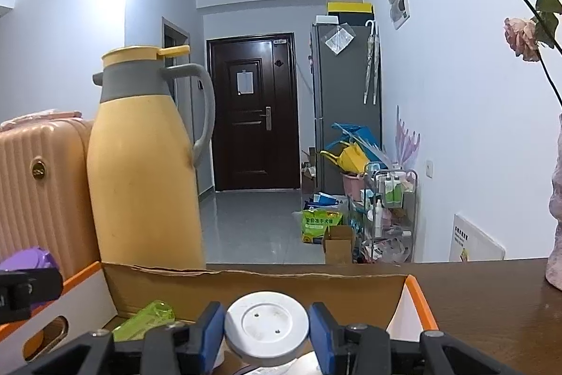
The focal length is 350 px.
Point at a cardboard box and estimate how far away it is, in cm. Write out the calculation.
Position in the image: (337, 241)
Endpoints: (322, 244), (353, 244)
Span in pixels = 353 - 322 = 31 px
Physical span ~ 18.6 cm
Distance = focal length * physical span / span in pixels = 350 * 18.6 / 31 = 210.0 cm
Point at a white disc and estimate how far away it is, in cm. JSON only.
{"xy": [264, 324], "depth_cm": 13.9}
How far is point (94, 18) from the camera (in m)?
2.211
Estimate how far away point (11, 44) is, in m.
2.315
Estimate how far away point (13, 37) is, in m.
2.297
